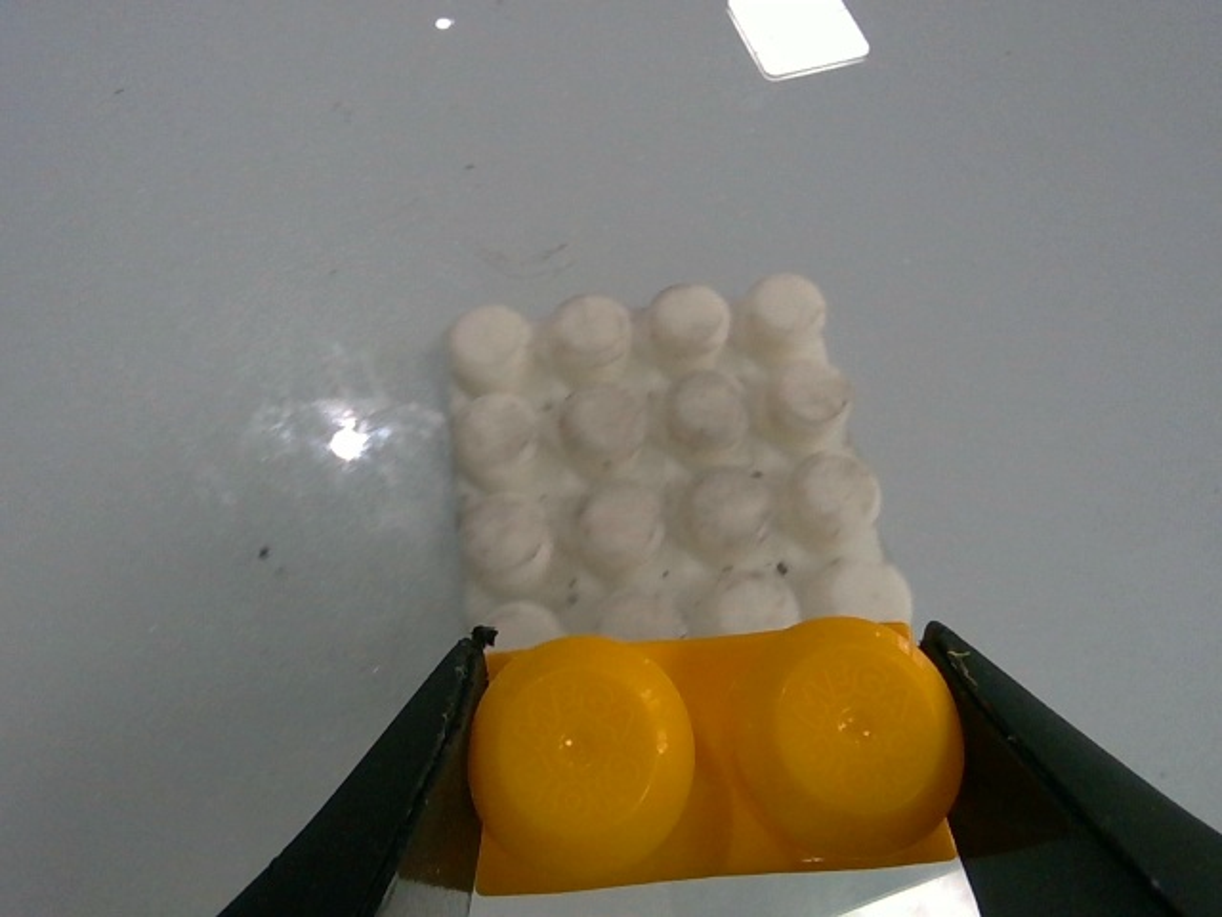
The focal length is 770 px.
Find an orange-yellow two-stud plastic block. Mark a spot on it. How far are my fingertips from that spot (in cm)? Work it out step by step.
Where the fingertips would meet: pixel (678, 630), depth ≈ 10.2 cm
Orange-yellow two-stud plastic block: pixel (799, 749), depth ≈ 8.4 cm
Forward = object depth - fingertip depth = 8.4 - 10.2 = -1.8 cm
Right of the fingertips ≈ 1.2 cm
Down from the fingertips ≈ 1.0 cm
Distance = sqrt(forward^2 + right^2 + down^2) = sqrt((-1.8)^2 + 1.2^2 + 1.0^2) = 2.4 cm
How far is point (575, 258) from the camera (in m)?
0.28
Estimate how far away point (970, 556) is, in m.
0.24
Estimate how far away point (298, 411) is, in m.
0.25
